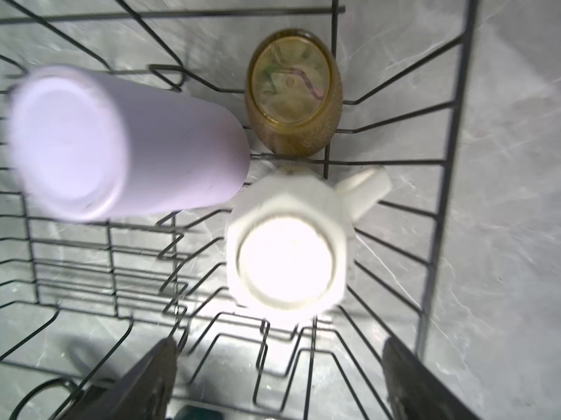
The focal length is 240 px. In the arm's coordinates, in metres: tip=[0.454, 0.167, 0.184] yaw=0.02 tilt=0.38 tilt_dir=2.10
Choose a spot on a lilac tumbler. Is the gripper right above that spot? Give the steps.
Lilac tumbler: at (120, 147)
Where the gripper would land: (281, 320)
Gap right in the picture ≈ -0.058 m
Gap up in the picture ≈ 0.072 m
Picture right, in the arm's axes = (cos(yaw), sin(yaw)) = (cos(0.02), sin(0.02)) = (1.000, 0.020)
Picture up, in the arm's axes = (-sin(yaw), cos(yaw)) = (-0.020, 1.000)
Move = gap right × picture right + gap up × picture up = -0.058 × (1.000, 0.020) + 0.072 × (-0.020, 1.000) = (-0.059, 0.071) m
Goal = tip + move = (0.454, 0.167) + (-0.059, 0.071) = (0.395, 0.238) m
Length of the move = √((-0.059)² + 0.071²) = 0.092 m
Lined up (within 0.02 m)? 0.092 ≥ 0.02, so no
